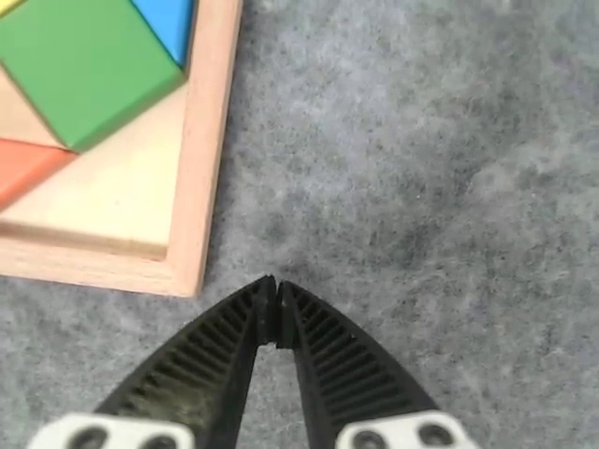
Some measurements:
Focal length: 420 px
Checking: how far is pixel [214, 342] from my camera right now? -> 9.9 centimetres
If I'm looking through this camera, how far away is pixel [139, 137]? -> 11.9 centimetres
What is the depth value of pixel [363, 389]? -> 8.6 centimetres
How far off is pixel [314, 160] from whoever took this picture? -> 12.8 centimetres
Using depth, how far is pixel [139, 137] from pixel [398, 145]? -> 7.6 centimetres
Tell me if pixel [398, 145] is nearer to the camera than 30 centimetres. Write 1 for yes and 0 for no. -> 1
